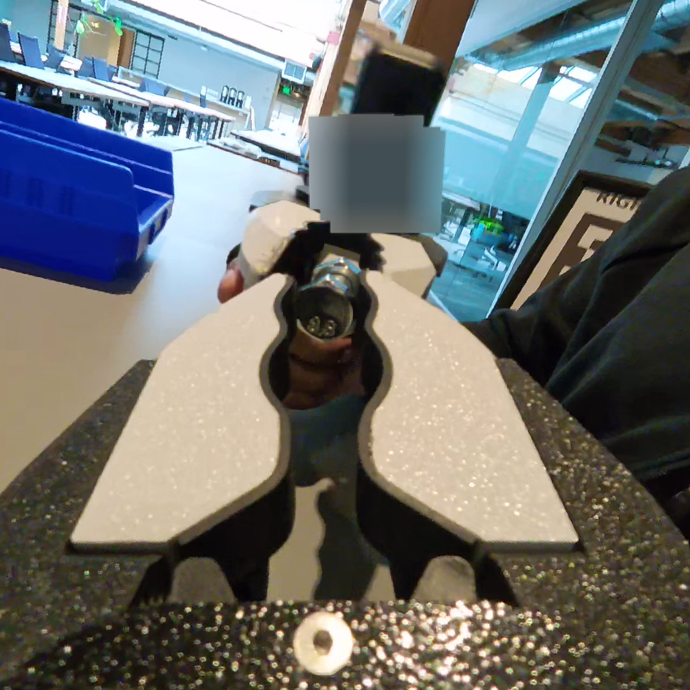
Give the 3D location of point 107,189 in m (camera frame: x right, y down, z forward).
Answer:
(-0.190, -0.126, 0.367)

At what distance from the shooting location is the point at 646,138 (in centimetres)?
473.2

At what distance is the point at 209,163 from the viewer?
1574 millimetres

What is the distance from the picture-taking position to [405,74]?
23.7 centimetres

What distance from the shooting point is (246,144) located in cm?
394.4

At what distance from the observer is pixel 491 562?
0.065 metres

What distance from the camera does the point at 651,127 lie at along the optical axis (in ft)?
14.885

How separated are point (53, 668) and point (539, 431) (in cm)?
7.3

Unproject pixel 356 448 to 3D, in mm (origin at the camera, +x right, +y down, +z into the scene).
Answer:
(6, 65, 312)

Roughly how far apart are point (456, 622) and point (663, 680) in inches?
0.89

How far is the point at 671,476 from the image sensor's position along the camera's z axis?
23.5cm

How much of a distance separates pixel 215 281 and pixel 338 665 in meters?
0.490

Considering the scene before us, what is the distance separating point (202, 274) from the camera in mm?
512

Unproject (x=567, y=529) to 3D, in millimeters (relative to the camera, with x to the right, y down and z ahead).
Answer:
(31, 25, 69)

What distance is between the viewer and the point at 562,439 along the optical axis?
0.269ft
